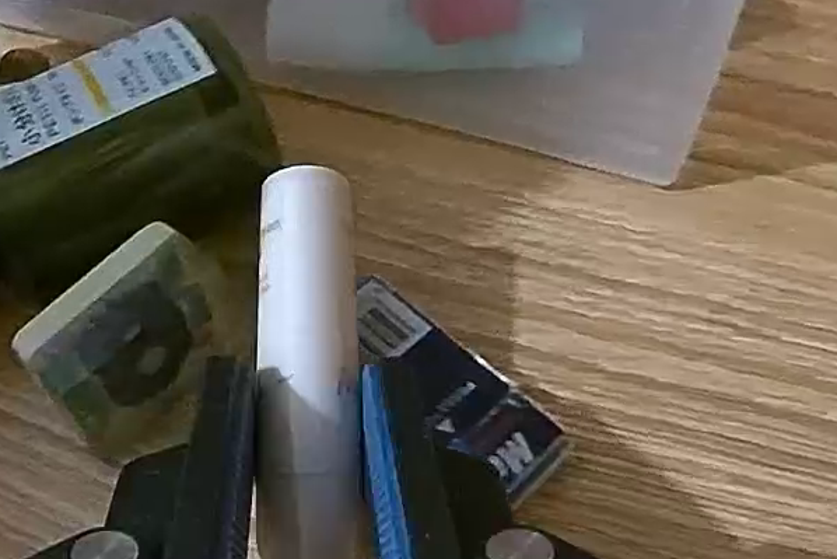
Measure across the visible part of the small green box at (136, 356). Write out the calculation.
True size ≈ 3.4 cm
Opposite edges: (67, 414), (222, 285)
Size in the image = √((222 - 67)² + (414 - 285)²) = 202 px
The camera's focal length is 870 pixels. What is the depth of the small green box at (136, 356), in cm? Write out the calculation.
Distance from the camera = focal length · true size / size in the image = 870 · 3.4 / 202 = 14.6 cm
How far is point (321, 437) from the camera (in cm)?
11.0
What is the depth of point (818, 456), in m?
0.13
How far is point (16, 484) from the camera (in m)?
0.14
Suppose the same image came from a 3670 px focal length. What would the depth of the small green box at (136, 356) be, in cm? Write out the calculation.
Distance from the camera = focal length · true size / size in the image = 3670 · 3.4 / 202 = 61.8 cm
